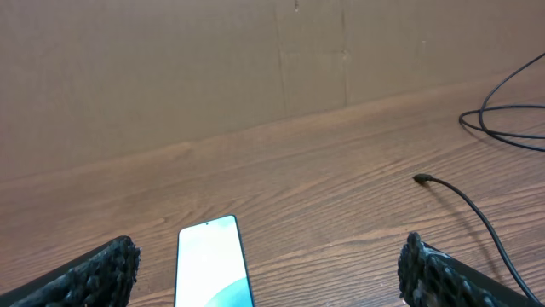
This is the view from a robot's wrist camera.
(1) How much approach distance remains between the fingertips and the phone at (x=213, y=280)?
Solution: 5 in
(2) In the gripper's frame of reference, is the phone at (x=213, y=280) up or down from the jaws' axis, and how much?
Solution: down: 7 in
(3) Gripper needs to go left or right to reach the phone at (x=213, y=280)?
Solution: left
